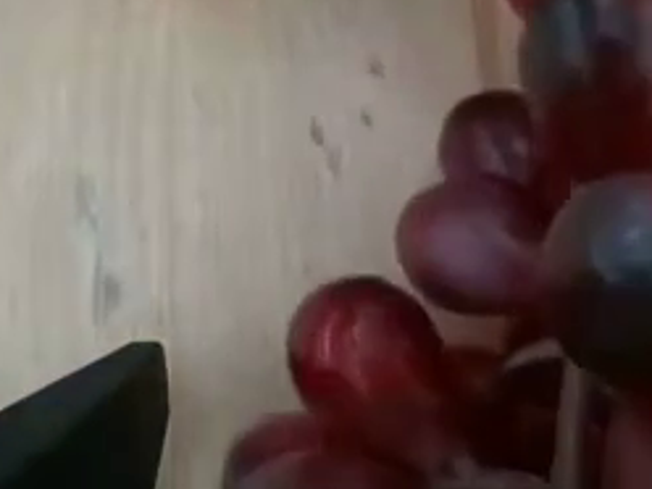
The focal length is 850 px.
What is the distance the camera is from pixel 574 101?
8.3cm

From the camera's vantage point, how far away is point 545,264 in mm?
80

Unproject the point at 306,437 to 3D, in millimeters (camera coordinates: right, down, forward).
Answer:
(-2, 21, 93)

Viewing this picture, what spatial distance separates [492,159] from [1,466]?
0.192 feet

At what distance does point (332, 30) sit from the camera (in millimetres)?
124

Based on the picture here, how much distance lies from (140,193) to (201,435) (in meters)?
0.03

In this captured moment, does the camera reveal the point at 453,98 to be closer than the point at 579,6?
No

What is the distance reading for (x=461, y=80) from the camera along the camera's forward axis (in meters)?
0.12

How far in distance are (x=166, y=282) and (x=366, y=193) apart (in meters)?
0.03

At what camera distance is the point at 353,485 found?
84 millimetres

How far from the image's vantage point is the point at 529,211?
9.0cm

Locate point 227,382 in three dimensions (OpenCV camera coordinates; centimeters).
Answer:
(-1.3, 1.8, 11.2)

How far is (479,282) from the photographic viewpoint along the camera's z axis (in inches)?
3.51

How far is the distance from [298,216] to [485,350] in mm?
34

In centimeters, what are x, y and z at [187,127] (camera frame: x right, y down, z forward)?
(-1.9, -1.6, 12.0)

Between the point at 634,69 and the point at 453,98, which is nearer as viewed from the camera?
the point at 634,69

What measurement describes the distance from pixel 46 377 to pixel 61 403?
0.087 feet

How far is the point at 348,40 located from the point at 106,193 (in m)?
0.04

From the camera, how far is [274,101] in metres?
0.12

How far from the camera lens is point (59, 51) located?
0.12m

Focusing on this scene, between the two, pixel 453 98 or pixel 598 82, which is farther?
pixel 453 98
